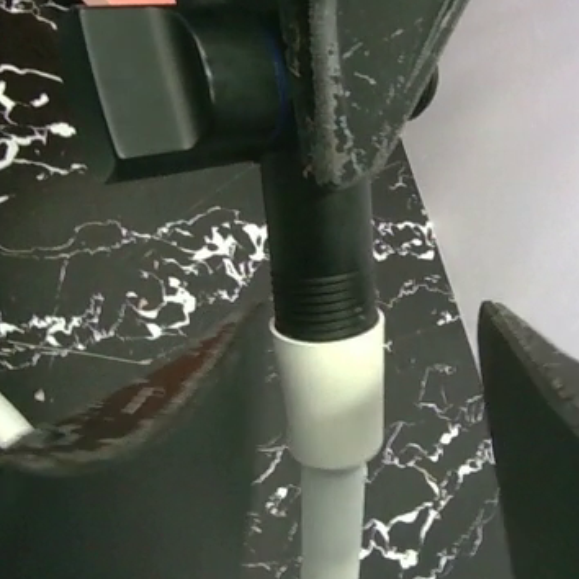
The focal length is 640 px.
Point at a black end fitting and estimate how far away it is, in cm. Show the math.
Location: (179, 89)
Edges: (69, 98), (283, 69)
Size in pixels = √((283 − 69)² + (98 − 69)²) = 216 px
Physical size ≈ 3.1 cm
Distance = focal length × physical size / size in pixels = 640 × 3.1 / 216 = 9.2 cm
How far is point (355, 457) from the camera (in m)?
0.129
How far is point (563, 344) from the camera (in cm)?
58.7
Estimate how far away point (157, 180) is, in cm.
41.1
